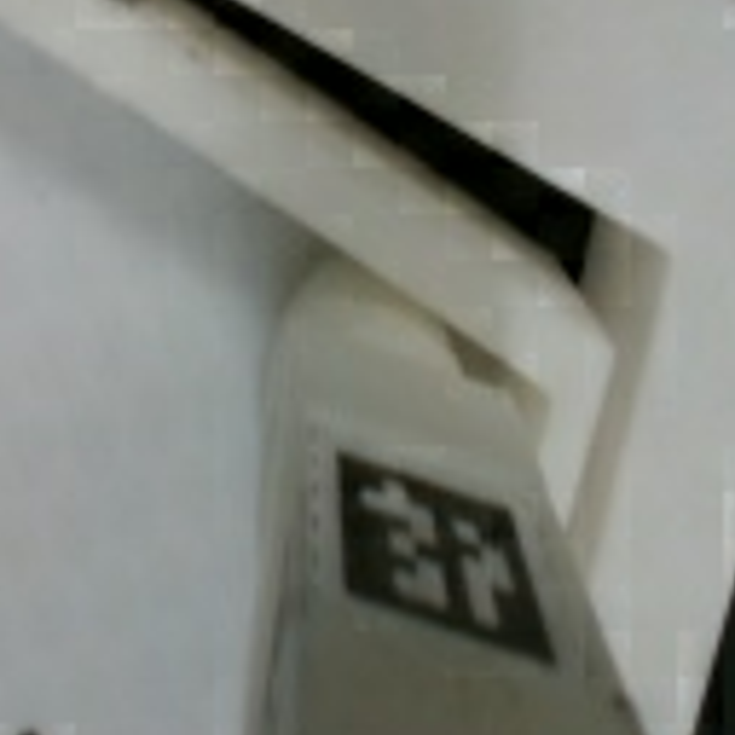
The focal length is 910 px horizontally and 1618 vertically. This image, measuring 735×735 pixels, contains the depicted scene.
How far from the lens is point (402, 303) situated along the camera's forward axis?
0.442ft

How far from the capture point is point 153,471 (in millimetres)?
151

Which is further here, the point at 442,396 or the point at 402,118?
the point at 402,118

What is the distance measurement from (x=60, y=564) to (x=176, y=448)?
2.2 cm

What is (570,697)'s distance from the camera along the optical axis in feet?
0.259

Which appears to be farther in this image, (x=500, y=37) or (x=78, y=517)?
(x=78, y=517)

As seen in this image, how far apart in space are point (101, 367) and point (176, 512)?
0.060ft

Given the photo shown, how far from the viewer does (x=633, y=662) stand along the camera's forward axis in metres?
0.134

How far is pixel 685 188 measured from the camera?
0.402ft

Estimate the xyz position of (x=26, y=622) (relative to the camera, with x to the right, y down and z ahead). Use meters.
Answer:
(-0.057, 0.024, 0.153)

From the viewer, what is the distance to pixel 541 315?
0.125 meters

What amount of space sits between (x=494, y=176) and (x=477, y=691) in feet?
0.255

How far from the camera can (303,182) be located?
0.392 ft

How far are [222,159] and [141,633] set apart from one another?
58 mm

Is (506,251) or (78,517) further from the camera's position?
(78,517)

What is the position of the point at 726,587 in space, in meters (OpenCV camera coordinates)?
(0.052, 0.018, 0.133)

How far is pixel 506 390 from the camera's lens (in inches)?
4.97

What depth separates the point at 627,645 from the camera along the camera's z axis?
133 millimetres

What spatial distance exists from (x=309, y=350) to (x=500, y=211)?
0.042 m

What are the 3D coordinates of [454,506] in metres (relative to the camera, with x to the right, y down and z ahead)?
(0.009, 0.008, 0.097)

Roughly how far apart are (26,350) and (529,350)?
0.079 meters
